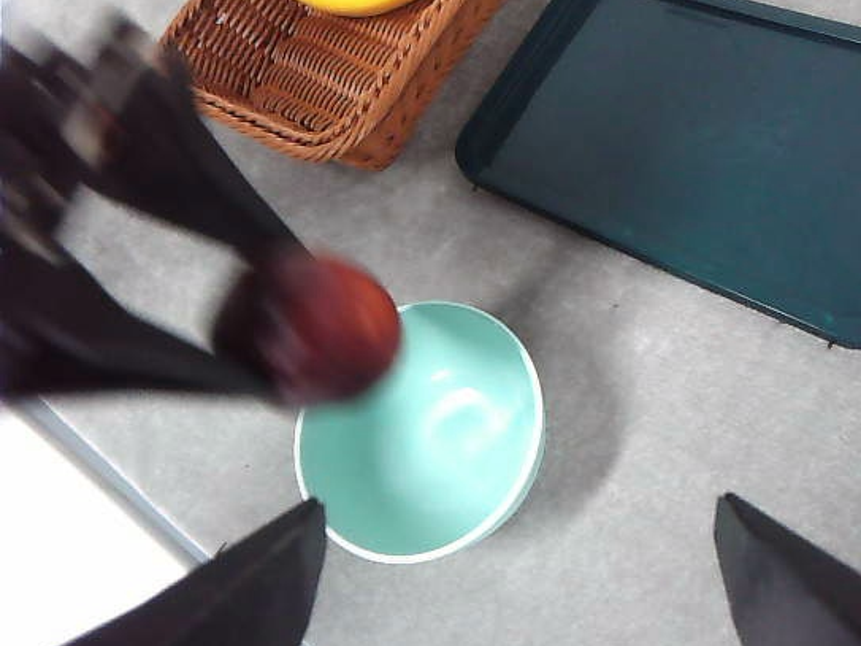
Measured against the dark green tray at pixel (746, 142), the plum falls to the left in the image.
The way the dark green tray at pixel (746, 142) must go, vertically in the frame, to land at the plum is down.
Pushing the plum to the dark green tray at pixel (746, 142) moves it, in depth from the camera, farther
